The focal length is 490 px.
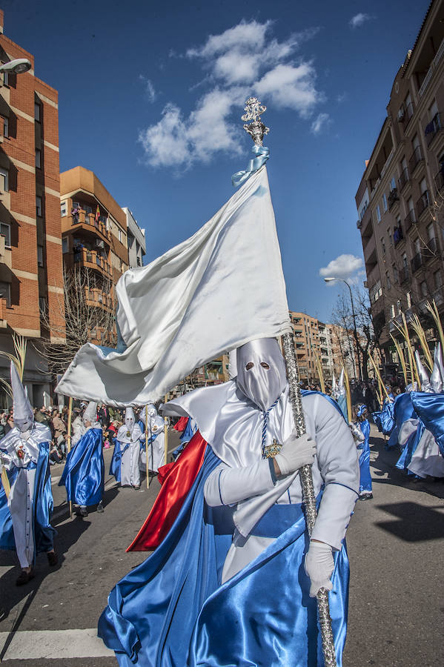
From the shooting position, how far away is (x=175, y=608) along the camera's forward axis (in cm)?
272

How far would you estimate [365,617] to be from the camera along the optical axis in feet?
12.5

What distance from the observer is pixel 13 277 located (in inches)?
942

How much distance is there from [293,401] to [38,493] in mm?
4948

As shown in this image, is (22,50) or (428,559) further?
(22,50)

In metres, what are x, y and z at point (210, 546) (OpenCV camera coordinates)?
(-0.06, 1.20, 2.73)

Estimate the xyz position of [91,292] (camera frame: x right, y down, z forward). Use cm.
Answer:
(-875, -276, 3253)

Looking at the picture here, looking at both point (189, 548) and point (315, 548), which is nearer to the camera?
point (315, 548)

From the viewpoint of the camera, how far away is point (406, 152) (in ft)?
101

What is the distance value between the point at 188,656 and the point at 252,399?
128cm

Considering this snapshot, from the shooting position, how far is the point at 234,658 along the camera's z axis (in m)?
2.20

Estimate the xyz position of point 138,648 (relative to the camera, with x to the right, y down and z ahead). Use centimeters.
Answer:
(-47, 177, 272)

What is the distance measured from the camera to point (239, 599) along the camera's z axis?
2240mm

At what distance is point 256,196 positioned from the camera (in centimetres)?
269

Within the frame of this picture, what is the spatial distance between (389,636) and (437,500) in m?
4.54

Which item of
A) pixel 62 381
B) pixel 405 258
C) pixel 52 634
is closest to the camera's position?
pixel 62 381

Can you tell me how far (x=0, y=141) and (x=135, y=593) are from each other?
25100mm

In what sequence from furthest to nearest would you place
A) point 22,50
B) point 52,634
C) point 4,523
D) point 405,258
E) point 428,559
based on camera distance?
point 405,258
point 22,50
point 4,523
point 428,559
point 52,634

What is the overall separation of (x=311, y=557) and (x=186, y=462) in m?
1.42

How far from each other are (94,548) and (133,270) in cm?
513

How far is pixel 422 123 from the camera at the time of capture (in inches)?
1085

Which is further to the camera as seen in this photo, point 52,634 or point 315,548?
point 52,634

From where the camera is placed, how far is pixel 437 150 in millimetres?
25203
